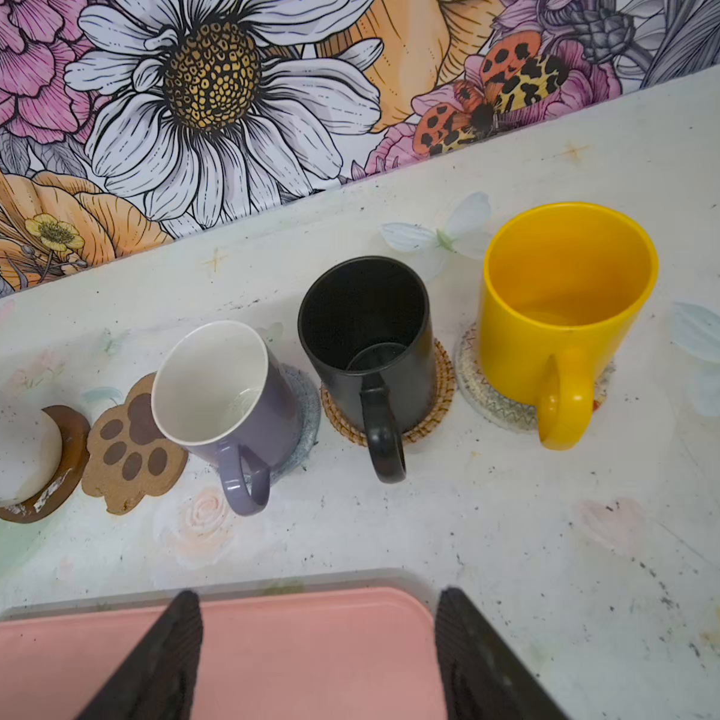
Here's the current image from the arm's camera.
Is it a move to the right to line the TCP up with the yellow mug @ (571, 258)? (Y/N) Y.
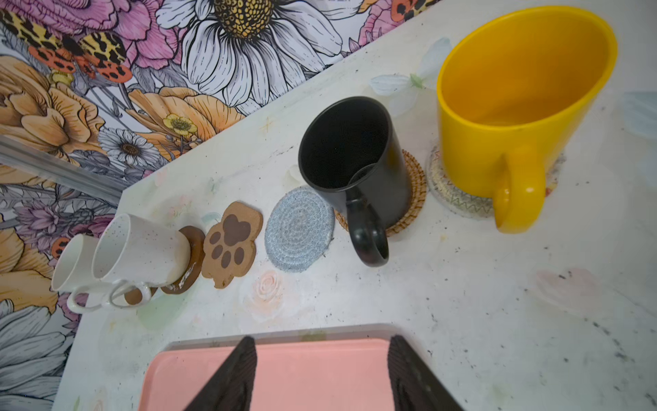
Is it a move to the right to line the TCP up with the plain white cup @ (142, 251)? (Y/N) N.
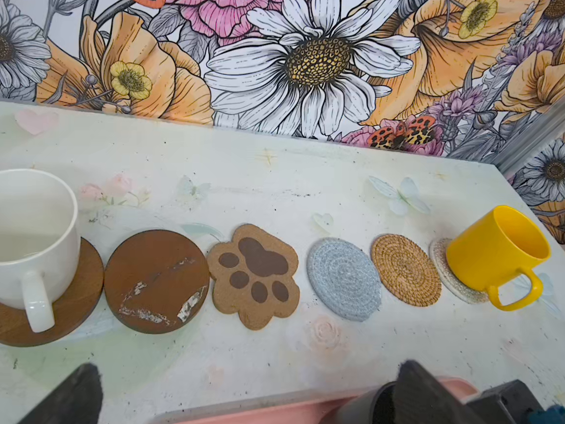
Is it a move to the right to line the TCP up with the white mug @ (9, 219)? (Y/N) N.
